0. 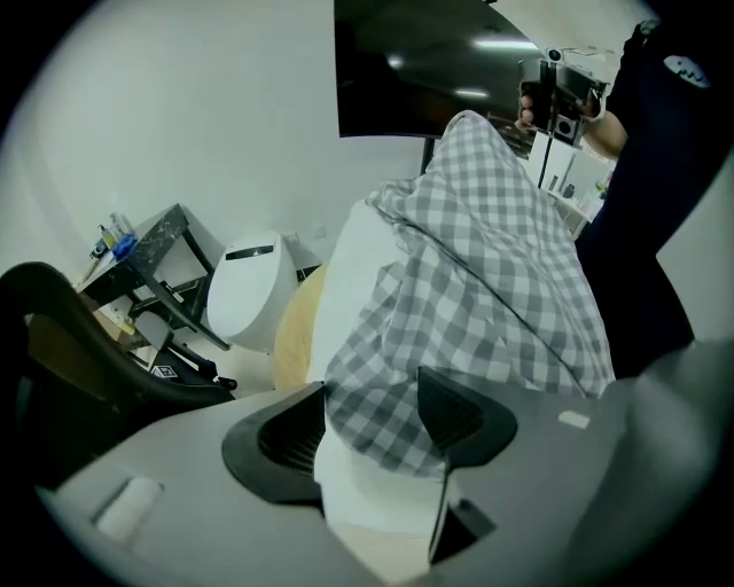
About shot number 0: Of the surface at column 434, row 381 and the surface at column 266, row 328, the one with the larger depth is the surface at column 266, row 328.
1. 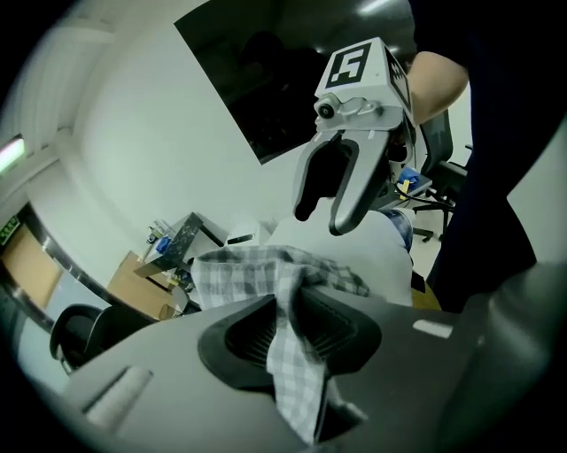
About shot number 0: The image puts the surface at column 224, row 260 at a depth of 79 cm.
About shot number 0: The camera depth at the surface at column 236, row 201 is 77 cm.
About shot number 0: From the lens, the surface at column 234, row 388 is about 54 cm away.
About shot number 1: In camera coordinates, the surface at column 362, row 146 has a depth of 10 cm.
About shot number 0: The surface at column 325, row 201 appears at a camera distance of 97 cm.
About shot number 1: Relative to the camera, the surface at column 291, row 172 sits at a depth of 95 cm.
